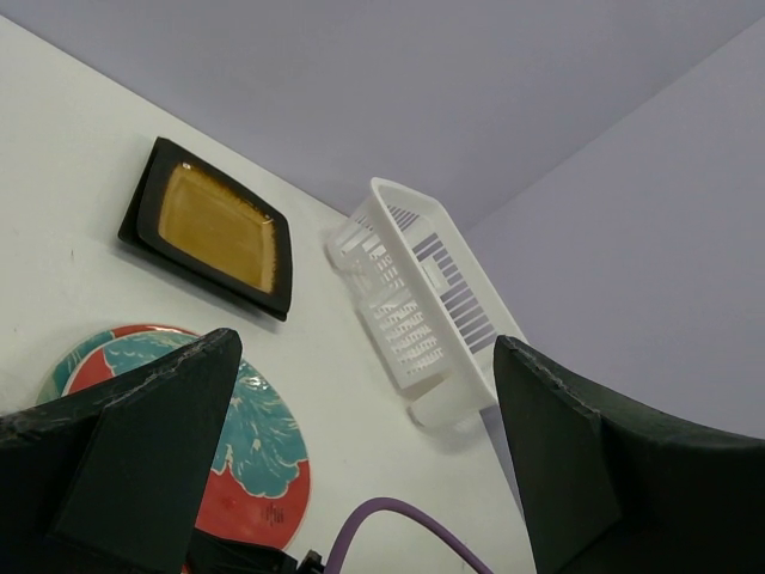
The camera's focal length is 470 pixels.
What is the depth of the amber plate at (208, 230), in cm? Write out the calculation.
True span: about 20.3 cm
Edges: (138, 187), (291, 274)
Span in the image = sqrt((291 - 138)^2 + (274 - 187)^2) = 176 px
Distance from the camera = focal length * true span / span in the image = 470 * 20.3 / 176 = 54.2 cm
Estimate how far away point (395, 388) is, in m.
0.72
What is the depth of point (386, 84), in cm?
73.8
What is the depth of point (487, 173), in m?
0.97
